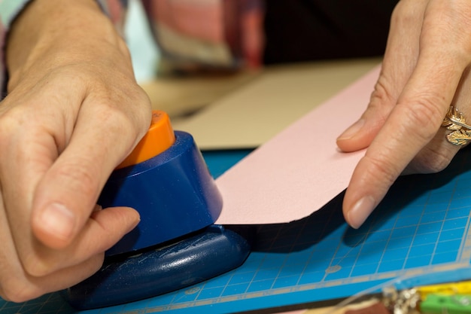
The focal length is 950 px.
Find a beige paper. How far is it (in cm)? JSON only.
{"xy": [269, 103], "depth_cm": 68.4}
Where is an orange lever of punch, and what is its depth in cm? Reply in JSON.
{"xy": [152, 140], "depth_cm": 40.9}
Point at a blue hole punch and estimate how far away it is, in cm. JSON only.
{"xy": [163, 227], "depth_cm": 40.8}
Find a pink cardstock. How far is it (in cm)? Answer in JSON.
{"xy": [297, 164], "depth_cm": 44.8}
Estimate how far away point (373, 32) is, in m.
0.73
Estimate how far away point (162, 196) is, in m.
0.41
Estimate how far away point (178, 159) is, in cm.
40.7
